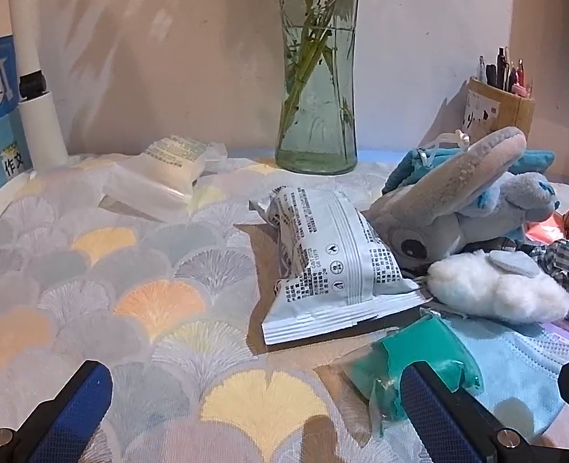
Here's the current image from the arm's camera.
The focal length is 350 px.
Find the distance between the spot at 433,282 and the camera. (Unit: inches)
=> The camera sees the spot at 433,282 at a depth of 6.7 inches.
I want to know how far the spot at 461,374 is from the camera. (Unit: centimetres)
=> The spot at 461,374 is at a depth of 13.0 centimetres.
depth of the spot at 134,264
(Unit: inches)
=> Measured from the camera, the spot at 134,264 is 8.8 inches away.
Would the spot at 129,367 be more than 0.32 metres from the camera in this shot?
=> no
